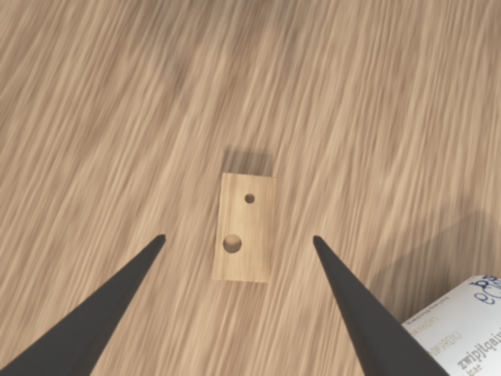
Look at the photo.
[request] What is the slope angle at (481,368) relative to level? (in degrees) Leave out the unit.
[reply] 30
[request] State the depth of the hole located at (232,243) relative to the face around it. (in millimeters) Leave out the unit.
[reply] 6
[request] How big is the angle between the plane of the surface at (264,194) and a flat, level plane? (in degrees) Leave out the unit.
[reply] 0
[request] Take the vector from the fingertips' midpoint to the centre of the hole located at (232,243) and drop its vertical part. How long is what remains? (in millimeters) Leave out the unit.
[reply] 8
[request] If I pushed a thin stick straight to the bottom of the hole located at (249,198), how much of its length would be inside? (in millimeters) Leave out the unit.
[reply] 6
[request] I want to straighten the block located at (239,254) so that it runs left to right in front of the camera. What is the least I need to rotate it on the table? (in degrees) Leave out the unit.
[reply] 85
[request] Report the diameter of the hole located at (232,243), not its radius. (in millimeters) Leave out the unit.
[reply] 15
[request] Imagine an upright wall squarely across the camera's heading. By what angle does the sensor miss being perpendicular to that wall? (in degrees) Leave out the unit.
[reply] 10
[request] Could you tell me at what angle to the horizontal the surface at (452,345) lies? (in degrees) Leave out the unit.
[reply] 53
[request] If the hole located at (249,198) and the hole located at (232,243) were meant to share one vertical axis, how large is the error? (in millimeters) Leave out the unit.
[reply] 38
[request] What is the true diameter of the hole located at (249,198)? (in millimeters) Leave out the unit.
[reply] 9
